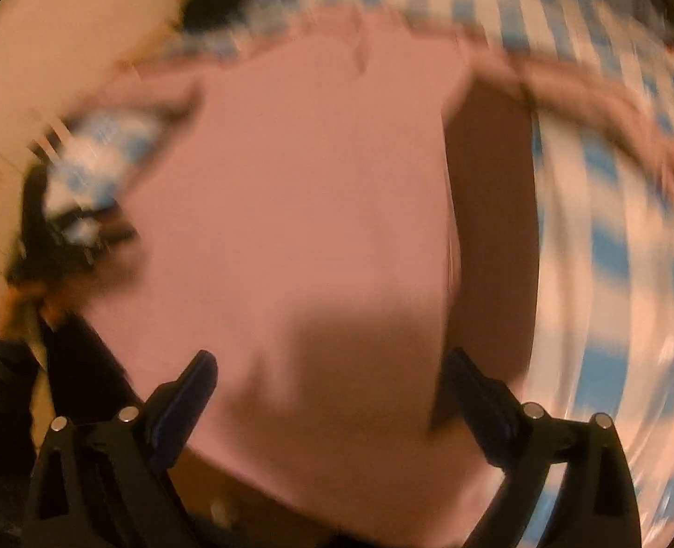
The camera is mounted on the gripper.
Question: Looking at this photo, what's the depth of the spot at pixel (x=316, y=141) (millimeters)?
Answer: 269 millimeters or so.

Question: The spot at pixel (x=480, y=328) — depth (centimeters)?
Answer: Somewhere near 18.0 centimeters.

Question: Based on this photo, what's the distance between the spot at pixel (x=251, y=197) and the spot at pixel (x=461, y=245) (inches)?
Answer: Close to 7.7 inches.

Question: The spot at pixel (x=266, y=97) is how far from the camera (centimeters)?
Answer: I'd estimate 32.4 centimeters.

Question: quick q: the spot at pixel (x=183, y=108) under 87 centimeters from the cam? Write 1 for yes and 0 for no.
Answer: 1

